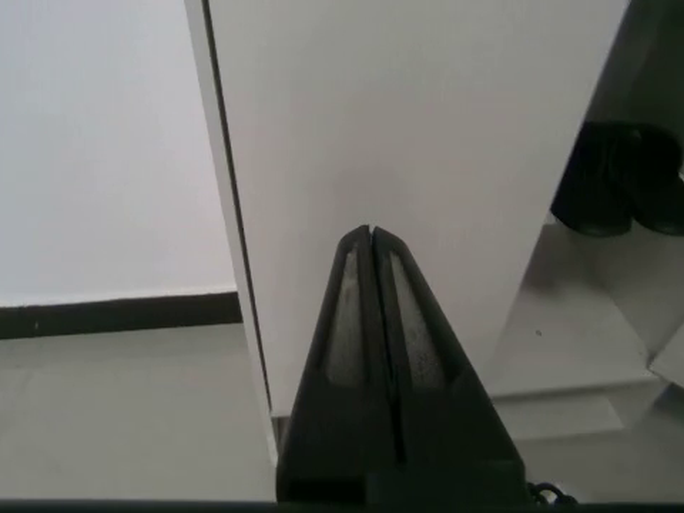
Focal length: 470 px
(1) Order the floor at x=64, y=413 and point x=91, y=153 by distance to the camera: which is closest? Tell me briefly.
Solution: Looking at the floor at x=64, y=413 and point x=91, y=153, the camera sits closer to point x=91, y=153.
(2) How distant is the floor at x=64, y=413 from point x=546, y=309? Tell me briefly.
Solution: The distance from point x=546, y=309 to the floor at x=64, y=413 is 25.9 in.
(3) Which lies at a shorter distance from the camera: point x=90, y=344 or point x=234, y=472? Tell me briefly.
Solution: Of the two, point x=90, y=344 and point x=234, y=472, the one nearest the camera is point x=234, y=472.
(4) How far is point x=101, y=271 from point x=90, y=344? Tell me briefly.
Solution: The 3D distance between point x=101, y=271 and point x=90, y=344 comes to 5.2 in.
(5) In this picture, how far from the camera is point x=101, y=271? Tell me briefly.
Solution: Point x=101, y=271 has a depth from the camera of 25.4 in.
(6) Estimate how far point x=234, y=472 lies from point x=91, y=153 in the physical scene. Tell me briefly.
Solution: In the real scene, point x=91, y=153 and point x=234, y=472 are separated by 16.6 in, point to point.
